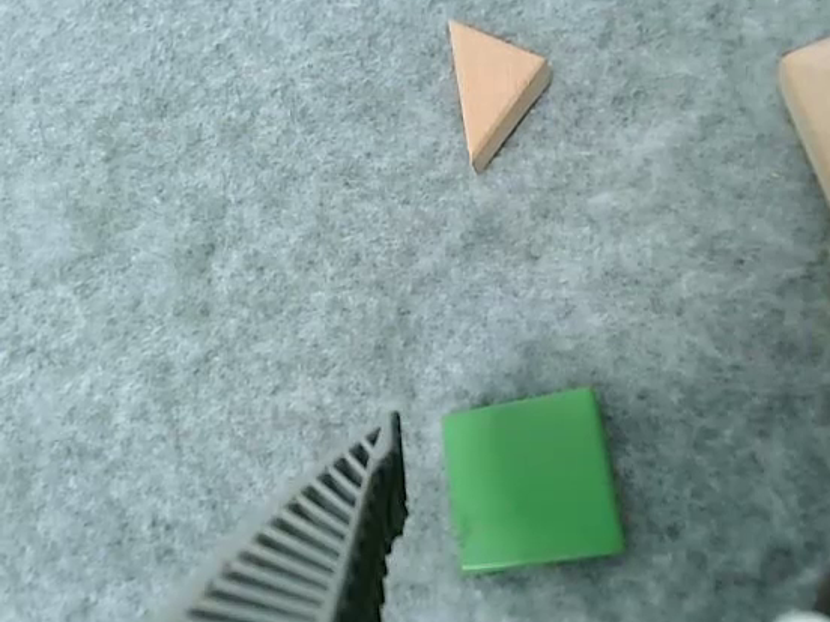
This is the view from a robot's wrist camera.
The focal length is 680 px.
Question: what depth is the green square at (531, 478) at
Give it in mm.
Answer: About 145 mm

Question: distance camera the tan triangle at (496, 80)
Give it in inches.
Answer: About 7.0 in

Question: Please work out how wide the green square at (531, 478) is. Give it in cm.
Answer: About 3.6 cm

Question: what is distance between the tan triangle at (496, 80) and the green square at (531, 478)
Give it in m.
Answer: About 0.103 m

